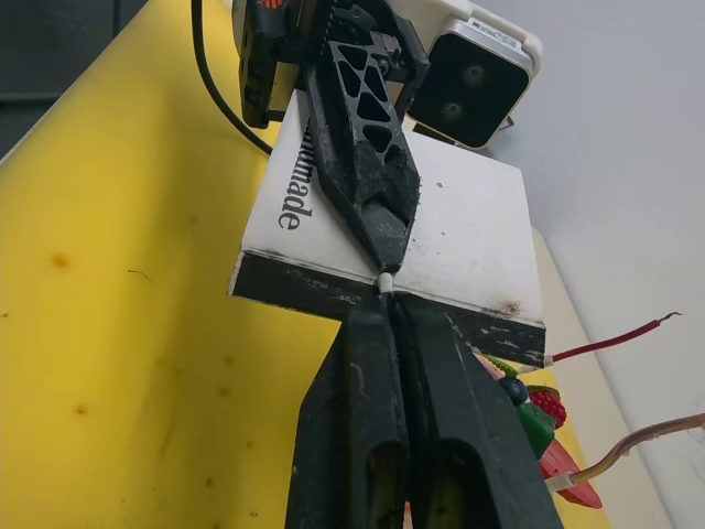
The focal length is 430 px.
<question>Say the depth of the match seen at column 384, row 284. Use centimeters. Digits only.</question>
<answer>11</answer>
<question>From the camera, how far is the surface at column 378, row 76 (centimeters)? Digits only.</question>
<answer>13</answer>
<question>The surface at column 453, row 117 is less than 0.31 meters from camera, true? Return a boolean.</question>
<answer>True</answer>
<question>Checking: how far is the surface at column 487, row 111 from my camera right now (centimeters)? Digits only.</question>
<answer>18</answer>
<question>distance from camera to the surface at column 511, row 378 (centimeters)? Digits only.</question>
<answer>20</answer>
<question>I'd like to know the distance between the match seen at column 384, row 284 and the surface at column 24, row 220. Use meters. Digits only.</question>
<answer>0.15</answer>
